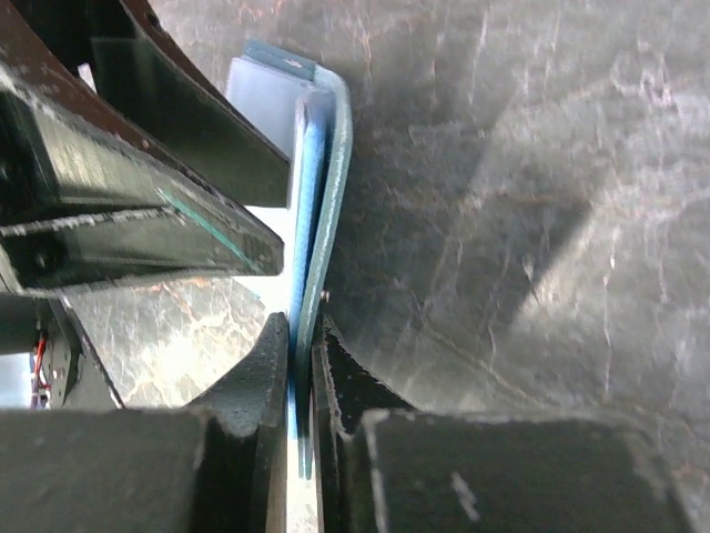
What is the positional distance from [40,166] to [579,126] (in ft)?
0.487

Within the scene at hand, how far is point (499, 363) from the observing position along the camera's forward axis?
5.64 inches

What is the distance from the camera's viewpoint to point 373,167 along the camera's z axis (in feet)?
0.572

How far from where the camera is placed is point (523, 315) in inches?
5.45

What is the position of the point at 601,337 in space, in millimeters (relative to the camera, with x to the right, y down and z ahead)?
(61, 18, 125)

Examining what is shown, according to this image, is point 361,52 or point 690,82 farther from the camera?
point 361,52

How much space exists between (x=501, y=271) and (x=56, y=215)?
0.429ft

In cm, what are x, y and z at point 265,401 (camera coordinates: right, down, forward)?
(-1.5, 2.3, 8.0)

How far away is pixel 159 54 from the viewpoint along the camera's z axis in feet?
0.501

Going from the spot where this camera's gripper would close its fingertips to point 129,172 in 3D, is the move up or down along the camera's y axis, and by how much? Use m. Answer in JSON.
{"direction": "up", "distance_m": 0.044}

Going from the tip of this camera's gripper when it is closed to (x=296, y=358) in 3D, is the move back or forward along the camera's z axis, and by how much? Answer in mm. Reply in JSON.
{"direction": "back", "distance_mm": 35}

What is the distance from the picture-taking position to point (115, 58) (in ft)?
0.502

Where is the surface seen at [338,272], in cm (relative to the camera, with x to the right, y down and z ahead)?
(-0.7, 0.2, 18.6)

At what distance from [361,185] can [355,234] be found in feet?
0.059

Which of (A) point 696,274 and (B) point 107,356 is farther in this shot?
(B) point 107,356

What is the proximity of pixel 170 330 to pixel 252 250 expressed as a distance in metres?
0.167

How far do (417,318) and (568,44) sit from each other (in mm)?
88

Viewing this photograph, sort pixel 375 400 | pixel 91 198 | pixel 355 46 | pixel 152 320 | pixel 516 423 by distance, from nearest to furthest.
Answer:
pixel 516 423
pixel 375 400
pixel 91 198
pixel 355 46
pixel 152 320

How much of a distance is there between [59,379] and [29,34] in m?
0.392

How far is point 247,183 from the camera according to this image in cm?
17.6

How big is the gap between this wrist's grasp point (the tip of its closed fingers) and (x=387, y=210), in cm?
5.1

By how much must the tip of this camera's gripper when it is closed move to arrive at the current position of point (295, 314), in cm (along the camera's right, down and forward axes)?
(0.2, -0.6, -3.3)

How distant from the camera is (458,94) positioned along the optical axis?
0.498 feet

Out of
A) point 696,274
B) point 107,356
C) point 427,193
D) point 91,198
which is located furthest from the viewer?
point 107,356

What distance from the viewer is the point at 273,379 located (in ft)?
0.300

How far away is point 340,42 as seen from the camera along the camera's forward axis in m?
0.186
